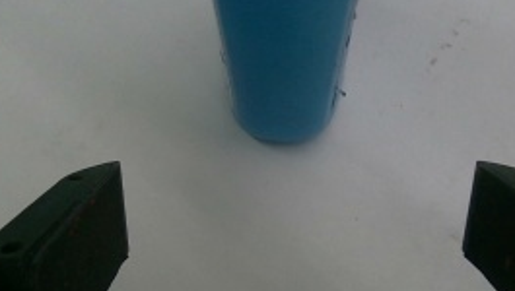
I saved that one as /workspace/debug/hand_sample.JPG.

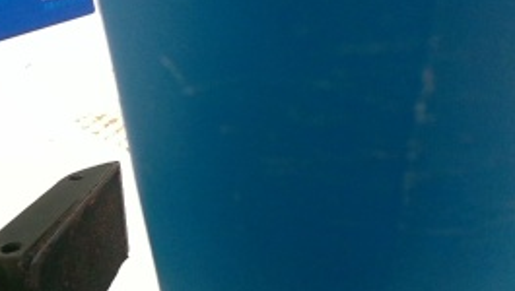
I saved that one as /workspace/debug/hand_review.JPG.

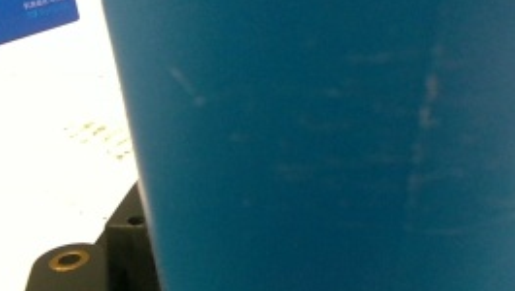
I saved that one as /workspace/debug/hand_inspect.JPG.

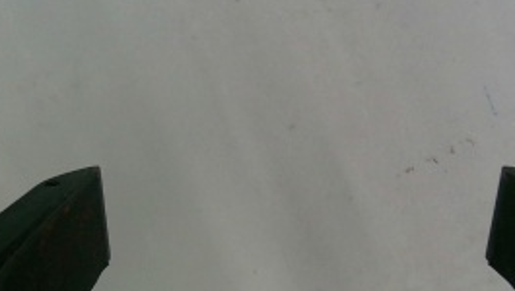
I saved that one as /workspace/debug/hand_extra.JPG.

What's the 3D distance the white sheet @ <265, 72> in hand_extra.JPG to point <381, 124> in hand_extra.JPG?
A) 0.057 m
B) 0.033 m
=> A
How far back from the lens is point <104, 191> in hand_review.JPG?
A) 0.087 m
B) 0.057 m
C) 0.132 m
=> A
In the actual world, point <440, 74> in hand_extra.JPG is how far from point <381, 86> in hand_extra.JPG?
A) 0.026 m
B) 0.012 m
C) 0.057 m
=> A
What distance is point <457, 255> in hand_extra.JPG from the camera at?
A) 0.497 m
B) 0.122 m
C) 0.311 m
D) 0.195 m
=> D
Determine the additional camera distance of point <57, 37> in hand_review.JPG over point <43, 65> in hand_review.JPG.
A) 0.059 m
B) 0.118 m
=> A
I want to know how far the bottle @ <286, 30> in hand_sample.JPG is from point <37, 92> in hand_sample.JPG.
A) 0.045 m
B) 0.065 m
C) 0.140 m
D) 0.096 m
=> C
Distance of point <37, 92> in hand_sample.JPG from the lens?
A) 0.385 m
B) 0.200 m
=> B
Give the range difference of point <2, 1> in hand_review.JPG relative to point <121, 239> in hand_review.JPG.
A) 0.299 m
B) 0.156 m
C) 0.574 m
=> A
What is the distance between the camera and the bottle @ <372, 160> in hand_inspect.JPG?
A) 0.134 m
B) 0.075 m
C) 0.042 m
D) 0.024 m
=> C
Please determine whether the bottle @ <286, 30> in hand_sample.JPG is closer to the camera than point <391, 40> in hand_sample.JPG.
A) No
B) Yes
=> B
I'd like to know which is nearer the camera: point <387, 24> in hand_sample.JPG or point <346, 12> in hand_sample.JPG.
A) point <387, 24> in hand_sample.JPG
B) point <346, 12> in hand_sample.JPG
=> B
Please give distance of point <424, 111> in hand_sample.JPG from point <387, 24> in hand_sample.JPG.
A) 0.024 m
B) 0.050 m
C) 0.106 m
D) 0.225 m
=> B
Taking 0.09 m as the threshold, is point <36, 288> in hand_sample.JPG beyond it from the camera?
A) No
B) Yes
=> A
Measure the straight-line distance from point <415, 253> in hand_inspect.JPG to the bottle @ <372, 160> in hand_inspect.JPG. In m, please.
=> 0.014 m
